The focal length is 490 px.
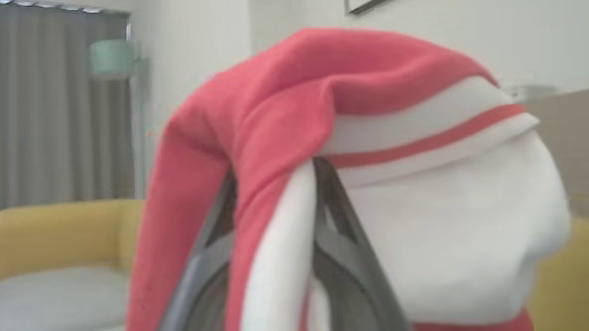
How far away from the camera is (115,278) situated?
209.4cm

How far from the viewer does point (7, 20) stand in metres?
3.159

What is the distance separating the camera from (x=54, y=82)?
10.805 ft

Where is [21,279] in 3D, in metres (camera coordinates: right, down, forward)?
(-1.217, 0.511, 2.157)

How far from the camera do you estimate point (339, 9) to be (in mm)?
1892

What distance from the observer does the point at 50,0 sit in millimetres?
3289

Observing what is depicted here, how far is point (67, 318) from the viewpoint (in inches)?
60.60

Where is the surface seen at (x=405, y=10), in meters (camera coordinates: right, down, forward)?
(0.373, -0.520, 1.612)

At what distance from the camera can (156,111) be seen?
119.77 inches

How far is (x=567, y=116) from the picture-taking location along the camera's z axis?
91.3 cm

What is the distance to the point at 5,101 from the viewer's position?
3.122 metres

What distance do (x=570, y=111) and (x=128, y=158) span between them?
314.9 centimetres

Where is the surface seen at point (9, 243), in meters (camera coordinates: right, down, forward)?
(-1.442, 0.398, 2.437)

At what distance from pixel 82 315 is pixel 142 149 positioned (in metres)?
1.859
